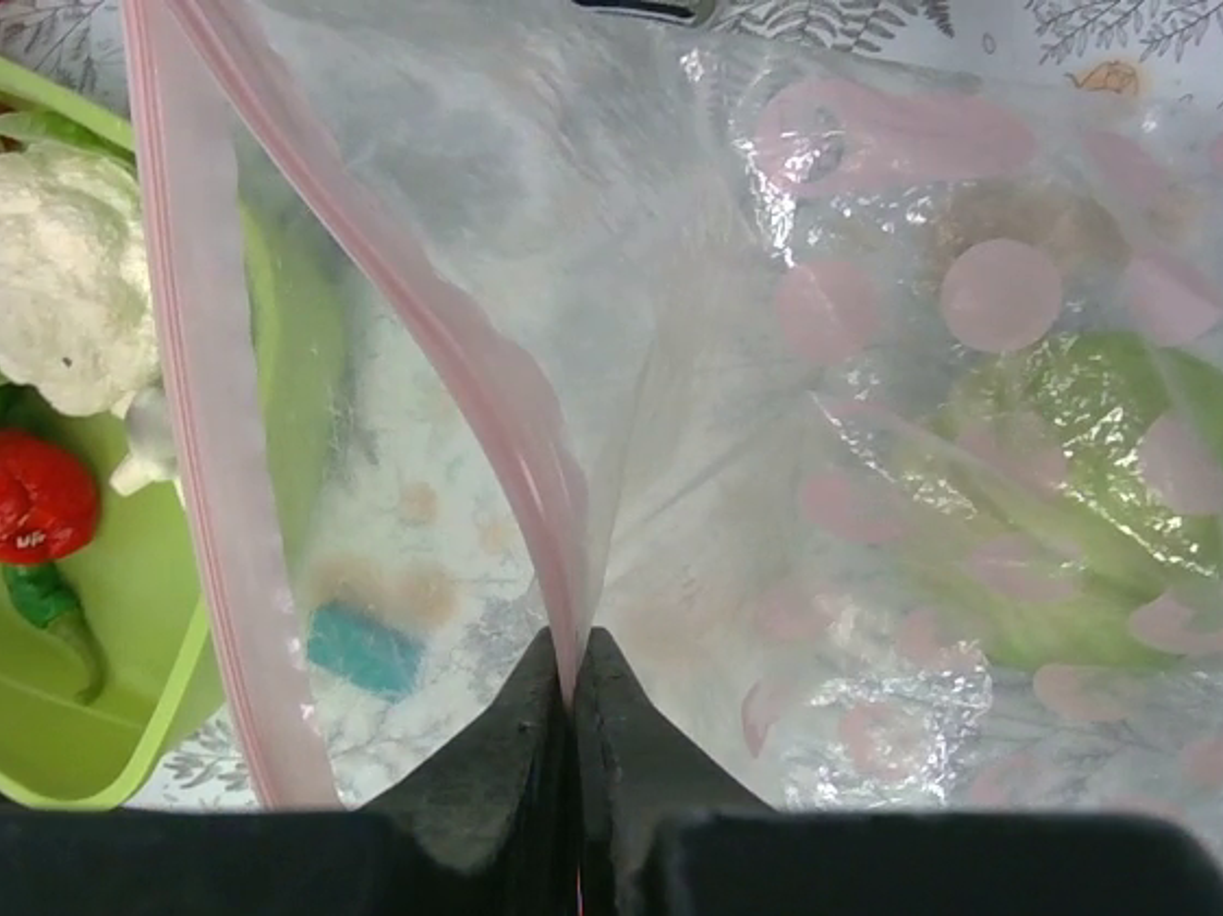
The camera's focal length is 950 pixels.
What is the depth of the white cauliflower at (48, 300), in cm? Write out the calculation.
True size ≈ 10.2 cm
Opposite edges: (30, 147), (62, 411)
Size in pixels = √((62 − 30)² + (411 − 147)²) = 266 px
Distance = focal length × true size ÷ size in pixels = 950 × 10.2 ÷ 266 = 36.4 cm
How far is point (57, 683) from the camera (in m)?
0.45
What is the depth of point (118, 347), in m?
0.37
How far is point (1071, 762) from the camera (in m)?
0.32
